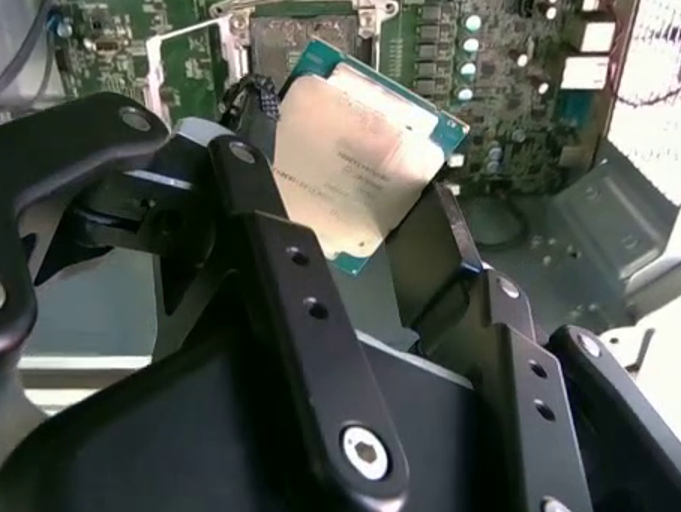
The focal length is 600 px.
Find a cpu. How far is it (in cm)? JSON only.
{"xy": [356, 156], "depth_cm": 15.1}
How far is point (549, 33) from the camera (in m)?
0.328
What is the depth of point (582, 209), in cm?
30.5
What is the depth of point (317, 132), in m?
0.147
